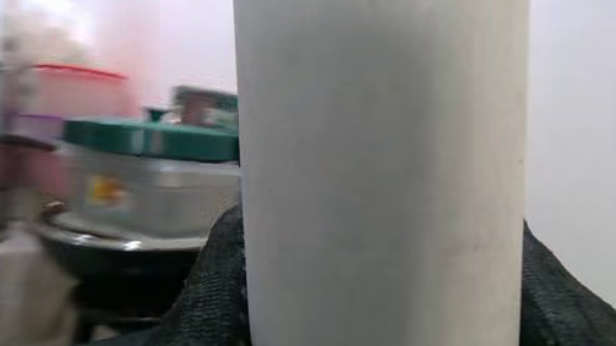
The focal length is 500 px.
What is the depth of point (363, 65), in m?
0.052
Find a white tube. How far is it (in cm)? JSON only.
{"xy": [381, 27], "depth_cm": 5.2}
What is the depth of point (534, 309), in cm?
6.3
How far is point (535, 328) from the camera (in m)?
0.061
